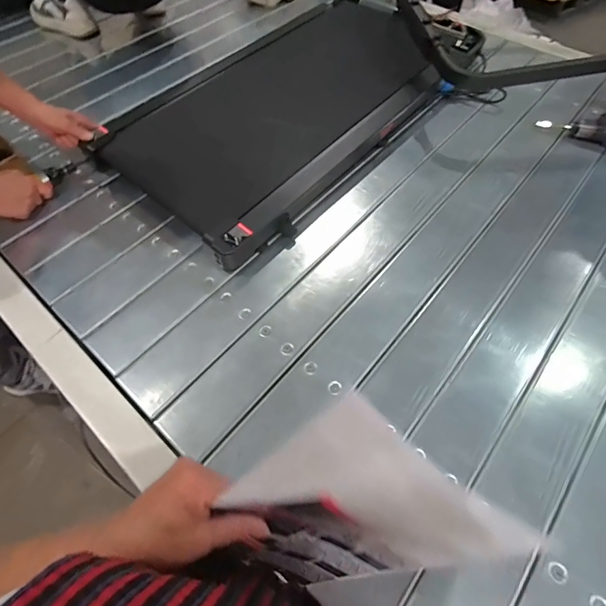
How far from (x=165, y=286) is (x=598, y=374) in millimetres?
756

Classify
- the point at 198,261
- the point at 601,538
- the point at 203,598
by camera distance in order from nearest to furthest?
1. the point at 203,598
2. the point at 601,538
3. the point at 198,261

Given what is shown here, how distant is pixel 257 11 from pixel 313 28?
445 millimetres

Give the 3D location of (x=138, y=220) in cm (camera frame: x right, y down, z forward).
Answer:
(-35.8, -17.9, 81.0)

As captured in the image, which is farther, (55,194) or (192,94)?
(192,94)

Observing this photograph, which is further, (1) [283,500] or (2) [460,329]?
(2) [460,329]

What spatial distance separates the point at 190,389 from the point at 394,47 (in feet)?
3.73

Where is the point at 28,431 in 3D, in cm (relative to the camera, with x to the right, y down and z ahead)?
(-89.4, 41.5, 123.2)

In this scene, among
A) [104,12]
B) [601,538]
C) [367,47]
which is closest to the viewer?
[601,538]

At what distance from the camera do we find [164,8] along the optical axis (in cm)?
133.8

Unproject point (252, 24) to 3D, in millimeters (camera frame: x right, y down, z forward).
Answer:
(-191, -1037, 1383)

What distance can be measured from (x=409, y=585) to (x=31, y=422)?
1257 mm

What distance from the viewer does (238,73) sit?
100.9 cm

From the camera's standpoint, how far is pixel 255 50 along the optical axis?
1.06 metres

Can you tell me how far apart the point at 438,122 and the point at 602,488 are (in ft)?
2.83

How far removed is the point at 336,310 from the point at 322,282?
0.221 ft

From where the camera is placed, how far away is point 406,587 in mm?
520

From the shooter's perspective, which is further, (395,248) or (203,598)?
(395,248)

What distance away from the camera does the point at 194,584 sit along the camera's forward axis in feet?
0.82

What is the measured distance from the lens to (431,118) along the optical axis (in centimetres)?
105.3

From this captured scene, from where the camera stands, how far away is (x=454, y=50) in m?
1.10

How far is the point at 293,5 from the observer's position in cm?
146.6

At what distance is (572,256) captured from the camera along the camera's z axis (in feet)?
2.69
